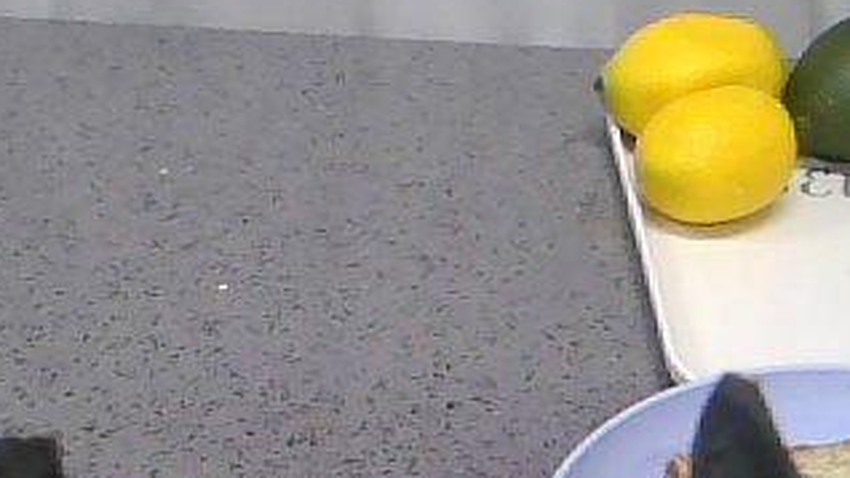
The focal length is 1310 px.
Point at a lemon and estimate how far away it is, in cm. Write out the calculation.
Pixel: (717, 156)
Opposite edges: (637, 154), (795, 154)
Size in pixels = 795 - 637 = 158 px
Physical size ≈ 6.4 cm
Depth = focal length · physical size / size in pixels = 1310 · 6.4 / 158 = 53.1 cm
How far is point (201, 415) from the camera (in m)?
0.433
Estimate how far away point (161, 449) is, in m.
0.418
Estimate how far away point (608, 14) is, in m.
0.727
